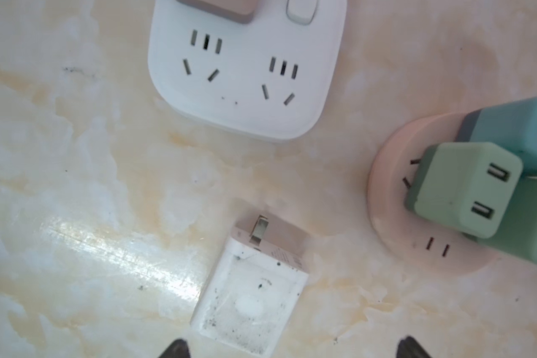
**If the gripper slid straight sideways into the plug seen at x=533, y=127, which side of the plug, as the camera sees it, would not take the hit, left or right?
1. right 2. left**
1

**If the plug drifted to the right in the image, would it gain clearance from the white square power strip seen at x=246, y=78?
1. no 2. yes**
2

